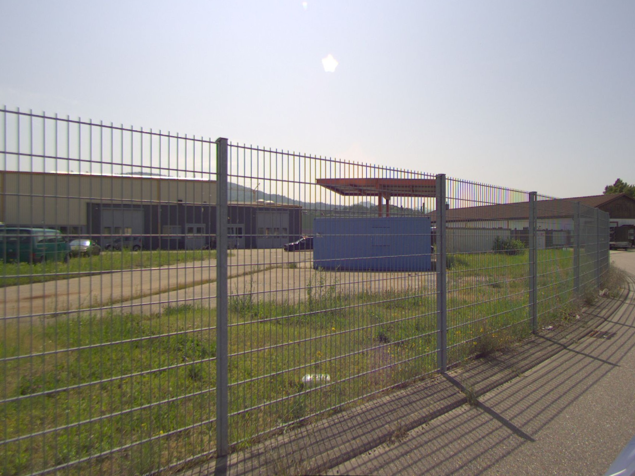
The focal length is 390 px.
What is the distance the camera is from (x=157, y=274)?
17787 mm

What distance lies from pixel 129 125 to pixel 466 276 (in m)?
14.3

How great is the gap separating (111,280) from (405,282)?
11.3 m

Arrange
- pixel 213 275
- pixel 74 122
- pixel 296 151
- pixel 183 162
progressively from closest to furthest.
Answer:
pixel 74 122, pixel 183 162, pixel 296 151, pixel 213 275

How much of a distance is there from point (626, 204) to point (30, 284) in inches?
2443

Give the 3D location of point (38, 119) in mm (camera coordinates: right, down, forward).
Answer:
(-1423, -587, 2084)

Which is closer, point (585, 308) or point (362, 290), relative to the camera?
point (585, 308)

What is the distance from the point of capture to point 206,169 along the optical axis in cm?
258

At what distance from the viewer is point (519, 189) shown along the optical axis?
5.44 m

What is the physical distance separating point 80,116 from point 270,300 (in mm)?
7821

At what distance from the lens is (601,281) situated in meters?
9.29

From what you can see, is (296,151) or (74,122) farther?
(296,151)

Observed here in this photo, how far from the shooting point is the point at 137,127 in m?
2.37

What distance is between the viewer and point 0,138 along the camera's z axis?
200cm

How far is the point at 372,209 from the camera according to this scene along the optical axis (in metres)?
3.58

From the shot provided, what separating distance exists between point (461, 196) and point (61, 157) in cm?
379

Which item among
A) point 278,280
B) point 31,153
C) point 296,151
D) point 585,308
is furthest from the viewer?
point 278,280

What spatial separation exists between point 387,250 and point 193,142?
191 cm

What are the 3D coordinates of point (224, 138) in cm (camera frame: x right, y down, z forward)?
(-61, -63, 263)

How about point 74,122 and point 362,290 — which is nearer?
point 74,122

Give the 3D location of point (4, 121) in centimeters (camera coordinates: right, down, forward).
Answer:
(-151, -55, 198)

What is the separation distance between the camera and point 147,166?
2.42 metres

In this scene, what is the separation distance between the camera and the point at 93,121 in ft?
7.35
